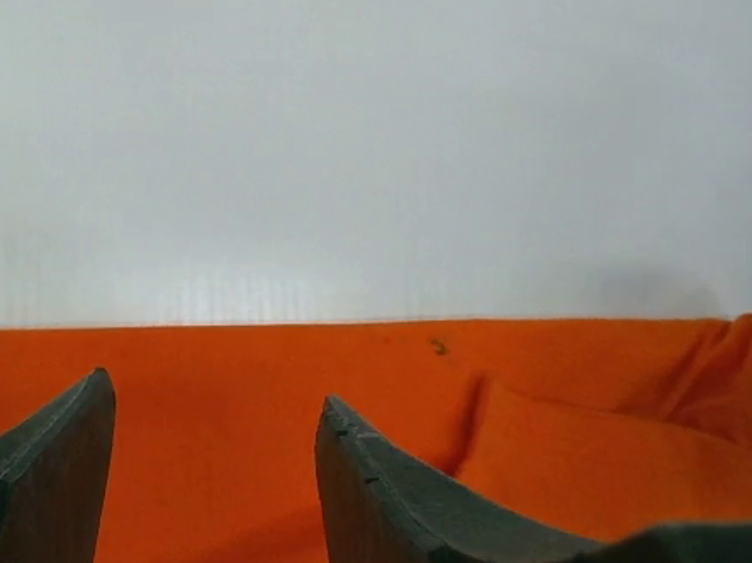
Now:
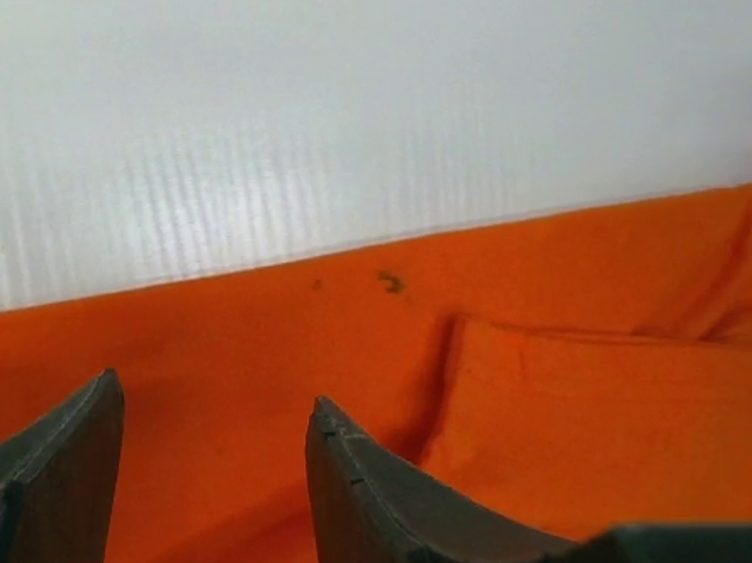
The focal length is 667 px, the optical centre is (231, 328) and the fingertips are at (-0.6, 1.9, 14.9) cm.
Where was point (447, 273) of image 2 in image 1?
[479, 349]
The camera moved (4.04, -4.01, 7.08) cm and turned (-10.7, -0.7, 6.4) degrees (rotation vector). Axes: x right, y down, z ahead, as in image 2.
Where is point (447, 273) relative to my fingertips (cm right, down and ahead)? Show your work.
Same point in image 1: (479, 349)
Lens distortion: small
Corrected for the turn = (479, 349) rotated by (10.7, 0.7, -6.4) degrees = (486, 195)
Parallax in y = 195 - 273 = -78 px
Pixels from centre = 195 - 328 = -133 px
Depth = (focal length * move down - pixels from centre * move ahead) / parallax = (667 * (-4.01) - (-133) * 7.08) / (-78) = (-2674.67 - (-941.64)) / (-78) = -1733.03 / (-78) = 22.2 cm
Right of the camera = (x - centre x) * depth / focal length = (447 - 231) * 22.2 / 667 = 7.2 cm
Down from the camera = (y - centre y) * depth / focal length = (273 - 328) * 22.2 / 667 = -1.8 cm
Offset = (right, down, depth) - fingertips = (7.2, -1.8, 22.2) - (-0.6, 1.9, 14.9) = (7.8, -3.7, 7.3) cm
Is that point where the fingertips would close? no
